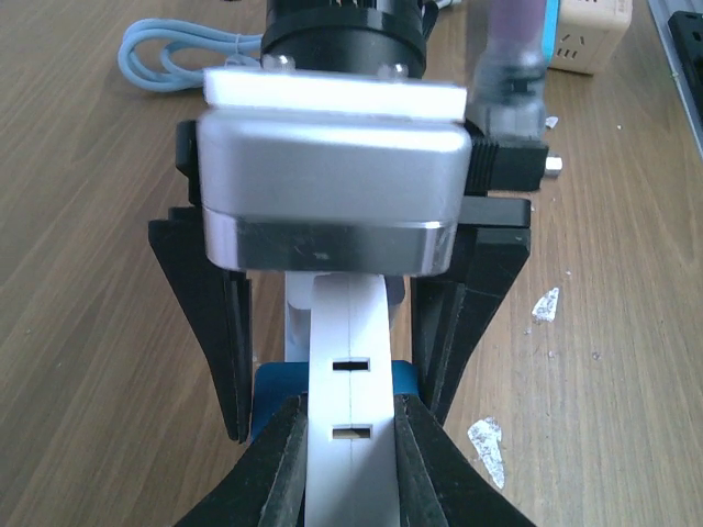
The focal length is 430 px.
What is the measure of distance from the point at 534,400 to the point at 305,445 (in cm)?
20.0

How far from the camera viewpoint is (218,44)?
13.19 inches

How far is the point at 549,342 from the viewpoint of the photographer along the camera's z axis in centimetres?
25.8

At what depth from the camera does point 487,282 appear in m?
0.136

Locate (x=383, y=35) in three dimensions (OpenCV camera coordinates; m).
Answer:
(0.010, -0.069, 0.128)

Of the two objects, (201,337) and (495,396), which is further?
(495,396)

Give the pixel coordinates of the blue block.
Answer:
(272, 401)

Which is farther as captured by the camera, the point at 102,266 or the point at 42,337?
the point at 102,266

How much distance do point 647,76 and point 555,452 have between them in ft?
1.197

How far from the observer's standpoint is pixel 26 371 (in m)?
0.234

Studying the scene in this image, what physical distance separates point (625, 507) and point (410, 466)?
0.215 metres

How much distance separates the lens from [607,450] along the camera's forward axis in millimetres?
228

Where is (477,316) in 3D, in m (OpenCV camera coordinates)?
(0.042, 0.016, 0.141)

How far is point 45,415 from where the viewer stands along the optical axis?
22.3cm

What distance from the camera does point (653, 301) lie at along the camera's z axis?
27.5cm

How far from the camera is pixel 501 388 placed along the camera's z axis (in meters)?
0.242

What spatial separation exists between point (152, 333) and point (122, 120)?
187mm
